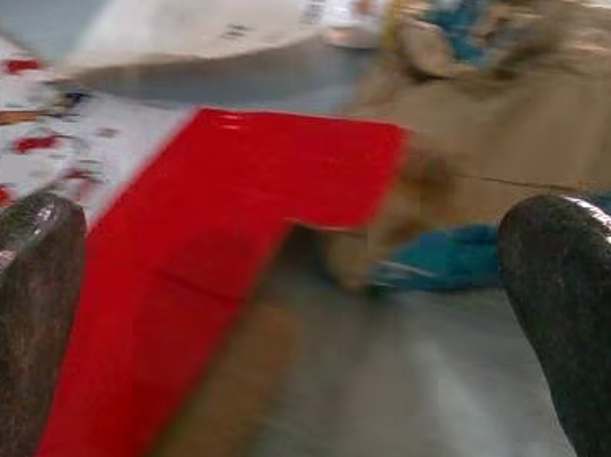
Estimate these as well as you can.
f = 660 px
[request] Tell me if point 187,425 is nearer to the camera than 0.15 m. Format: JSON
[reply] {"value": true}
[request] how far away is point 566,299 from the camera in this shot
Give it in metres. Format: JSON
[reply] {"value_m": 0.086}
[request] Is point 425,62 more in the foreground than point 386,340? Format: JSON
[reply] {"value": false}
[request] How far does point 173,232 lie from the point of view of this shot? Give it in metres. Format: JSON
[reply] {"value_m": 0.122}
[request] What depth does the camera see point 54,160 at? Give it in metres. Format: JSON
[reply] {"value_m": 0.148}
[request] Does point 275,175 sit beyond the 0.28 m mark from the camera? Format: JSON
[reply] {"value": false}
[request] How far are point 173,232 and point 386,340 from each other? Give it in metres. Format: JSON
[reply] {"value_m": 0.044}
